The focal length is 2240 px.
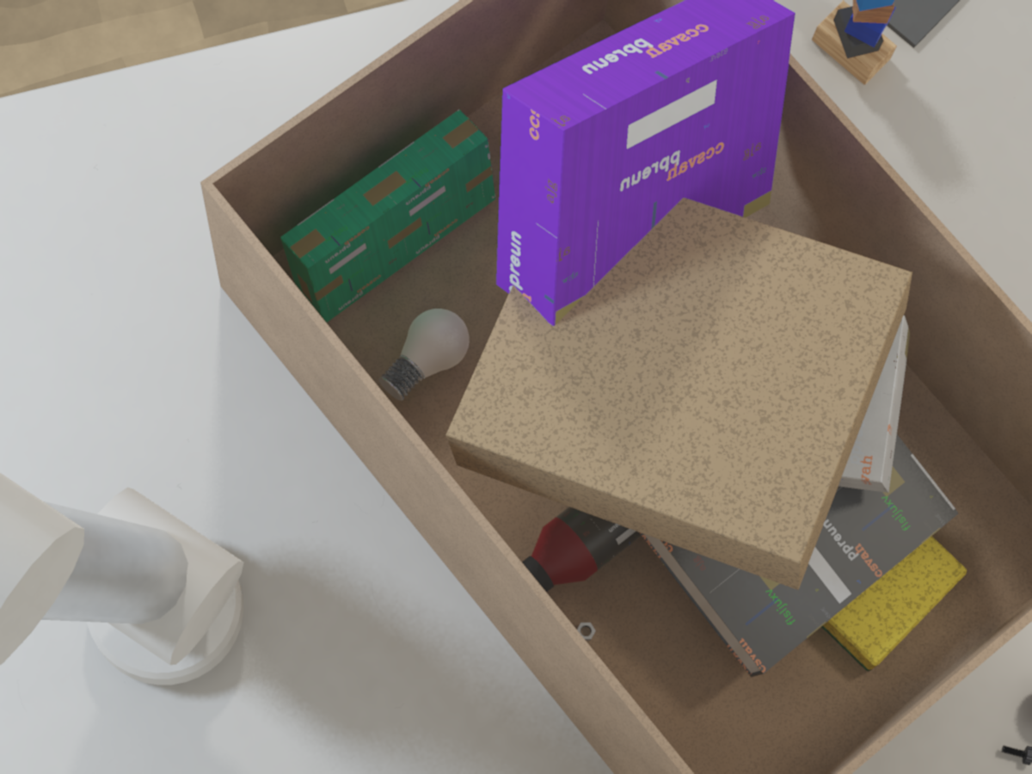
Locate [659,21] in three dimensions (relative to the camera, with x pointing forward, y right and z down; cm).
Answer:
(155.1, 9.9, -25.4)

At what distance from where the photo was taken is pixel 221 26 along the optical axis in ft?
9.089

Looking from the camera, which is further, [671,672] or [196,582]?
[671,672]

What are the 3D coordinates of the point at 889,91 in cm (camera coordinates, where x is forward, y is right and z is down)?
(187.4, 31.3, -24.7)

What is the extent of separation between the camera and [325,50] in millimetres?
1853

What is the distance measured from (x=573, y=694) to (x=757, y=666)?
143 millimetres

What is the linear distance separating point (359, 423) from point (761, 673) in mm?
350

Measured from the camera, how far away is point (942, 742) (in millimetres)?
1716

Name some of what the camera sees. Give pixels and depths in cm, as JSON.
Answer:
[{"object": "box", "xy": [390, 216], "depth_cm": 171.7}]

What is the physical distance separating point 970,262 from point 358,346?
48.8cm

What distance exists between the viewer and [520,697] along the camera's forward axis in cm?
170.6

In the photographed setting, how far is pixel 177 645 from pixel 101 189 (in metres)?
0.432

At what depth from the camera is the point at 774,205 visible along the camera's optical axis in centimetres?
182.2

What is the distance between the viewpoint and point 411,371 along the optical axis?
173.9 cm

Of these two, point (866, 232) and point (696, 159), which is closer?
point (696, 159)

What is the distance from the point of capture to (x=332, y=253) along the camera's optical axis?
1.698 meters

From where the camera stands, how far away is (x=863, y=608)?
171.0cm

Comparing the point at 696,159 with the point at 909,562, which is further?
the point at 909,562
